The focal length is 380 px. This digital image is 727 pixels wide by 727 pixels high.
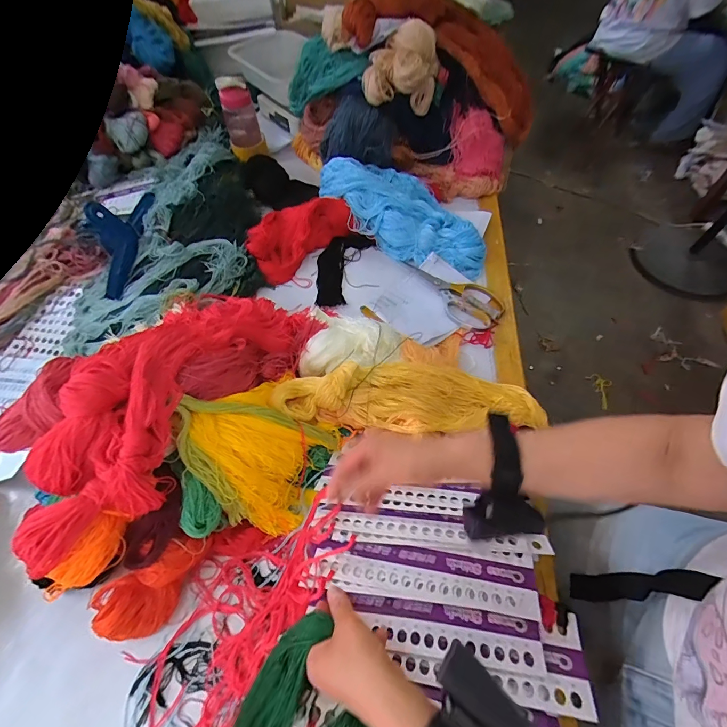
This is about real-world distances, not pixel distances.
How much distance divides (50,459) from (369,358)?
0.392m

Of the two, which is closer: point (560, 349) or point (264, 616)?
point (264, 616)

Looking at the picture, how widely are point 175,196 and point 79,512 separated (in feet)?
2.204

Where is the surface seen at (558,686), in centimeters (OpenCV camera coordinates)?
(17.9, 29.6, 35.2)

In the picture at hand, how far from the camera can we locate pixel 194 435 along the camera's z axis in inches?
18.05

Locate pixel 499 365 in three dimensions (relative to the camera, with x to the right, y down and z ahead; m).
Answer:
(0.230, 0.003, 0.648)

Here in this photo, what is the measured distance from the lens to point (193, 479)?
0.456 meters

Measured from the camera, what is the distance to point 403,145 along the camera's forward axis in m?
0.904

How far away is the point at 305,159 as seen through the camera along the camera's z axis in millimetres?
987

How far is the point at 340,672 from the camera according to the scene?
30.9cm

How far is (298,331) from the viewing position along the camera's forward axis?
60.4 centimetres

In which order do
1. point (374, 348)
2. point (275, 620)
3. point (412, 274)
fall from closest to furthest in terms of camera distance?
point (275, 620) < point (374, 348) < point (412, 274)

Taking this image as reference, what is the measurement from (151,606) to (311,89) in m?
1.028

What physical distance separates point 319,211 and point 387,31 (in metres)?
0.396

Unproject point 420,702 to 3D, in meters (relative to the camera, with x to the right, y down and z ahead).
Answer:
(0.042, 0.250, 0.282)

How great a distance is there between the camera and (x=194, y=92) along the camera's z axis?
1.057 metres

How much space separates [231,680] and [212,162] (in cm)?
95.3

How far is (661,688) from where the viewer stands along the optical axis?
30.6 cm

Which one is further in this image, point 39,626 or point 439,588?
point 39,626

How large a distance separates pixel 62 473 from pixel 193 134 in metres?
0.921

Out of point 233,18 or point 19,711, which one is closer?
point 19,711

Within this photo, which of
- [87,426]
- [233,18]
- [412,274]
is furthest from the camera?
[233,18]

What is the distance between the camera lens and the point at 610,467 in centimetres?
33.1
